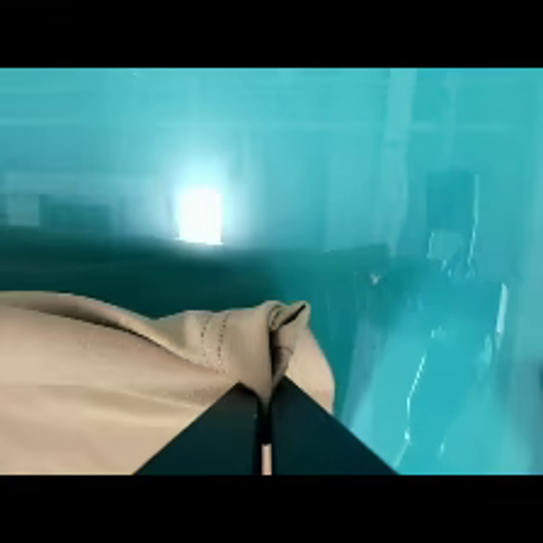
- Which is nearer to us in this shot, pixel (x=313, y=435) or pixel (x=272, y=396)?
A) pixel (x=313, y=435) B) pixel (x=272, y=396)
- A
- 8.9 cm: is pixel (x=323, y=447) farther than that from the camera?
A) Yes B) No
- A
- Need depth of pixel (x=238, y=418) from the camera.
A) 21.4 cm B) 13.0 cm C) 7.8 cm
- B
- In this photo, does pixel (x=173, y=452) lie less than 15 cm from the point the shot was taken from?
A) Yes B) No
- A
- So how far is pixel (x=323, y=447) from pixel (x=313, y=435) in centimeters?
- 0.6 cm
